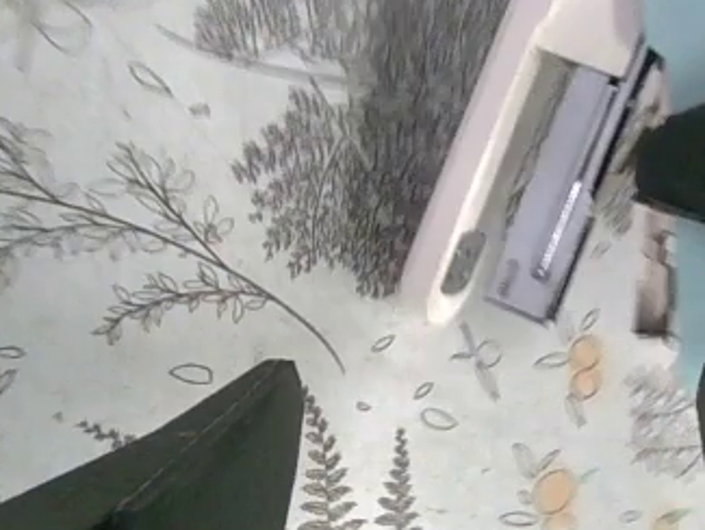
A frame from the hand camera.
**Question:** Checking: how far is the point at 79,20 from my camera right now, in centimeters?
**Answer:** 19.0 cm

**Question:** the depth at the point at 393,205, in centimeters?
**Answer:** 21.9 cm

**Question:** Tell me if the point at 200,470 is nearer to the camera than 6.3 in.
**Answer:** yes

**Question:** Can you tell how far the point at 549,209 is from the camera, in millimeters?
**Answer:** 191 mm

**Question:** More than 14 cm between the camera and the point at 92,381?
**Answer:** yes

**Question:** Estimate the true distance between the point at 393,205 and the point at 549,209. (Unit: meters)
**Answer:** 0.042 m

